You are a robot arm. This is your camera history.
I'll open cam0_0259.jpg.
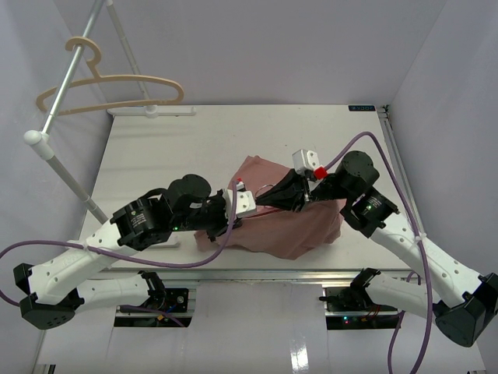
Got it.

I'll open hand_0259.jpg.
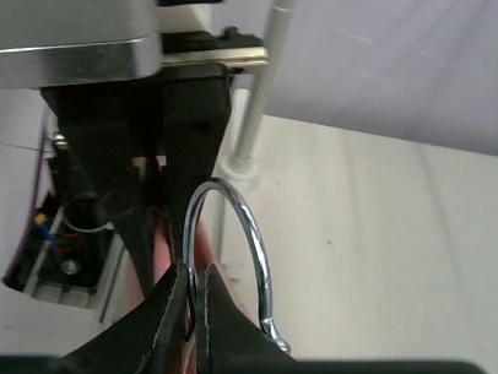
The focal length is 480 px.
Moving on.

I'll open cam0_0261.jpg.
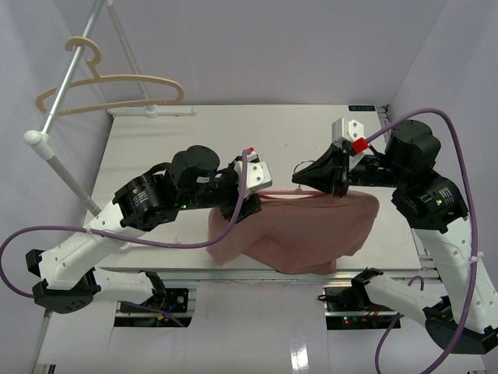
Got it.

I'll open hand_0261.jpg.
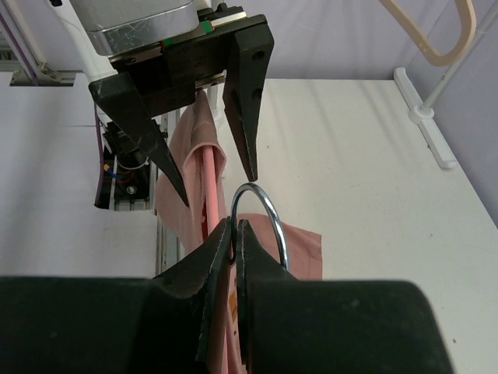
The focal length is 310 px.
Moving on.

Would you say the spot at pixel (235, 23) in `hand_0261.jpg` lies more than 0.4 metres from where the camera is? no
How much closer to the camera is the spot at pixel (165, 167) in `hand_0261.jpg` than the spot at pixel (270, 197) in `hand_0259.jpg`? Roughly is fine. 0.46 metres
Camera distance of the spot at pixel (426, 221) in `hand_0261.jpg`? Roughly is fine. 0.67 metres
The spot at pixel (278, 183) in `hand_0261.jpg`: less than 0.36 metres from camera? no
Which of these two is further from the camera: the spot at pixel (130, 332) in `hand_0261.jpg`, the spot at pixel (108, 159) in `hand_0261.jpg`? the spot at pixel (108, 159) in `hand_0261.jpg`
